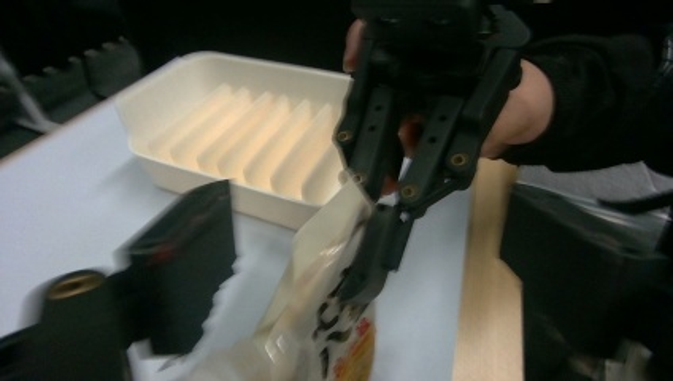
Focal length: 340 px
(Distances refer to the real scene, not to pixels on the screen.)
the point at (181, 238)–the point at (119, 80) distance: 207.9 centimetres
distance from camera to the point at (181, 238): 7.3 centimetres
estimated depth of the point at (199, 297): 8.0 centimetres
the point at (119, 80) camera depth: 175.6 centimetres
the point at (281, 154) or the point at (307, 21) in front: the point at (281, 154)
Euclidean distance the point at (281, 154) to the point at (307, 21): 43.3 centimetres
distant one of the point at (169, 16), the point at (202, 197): the point at (169, 16)
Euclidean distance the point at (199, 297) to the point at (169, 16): 124.7 centimetres
